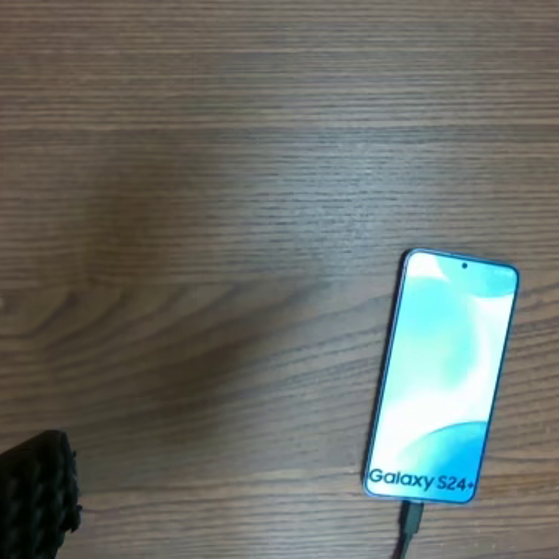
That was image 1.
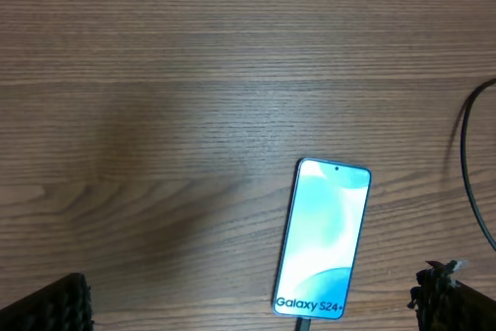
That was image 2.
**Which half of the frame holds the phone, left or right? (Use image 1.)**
right

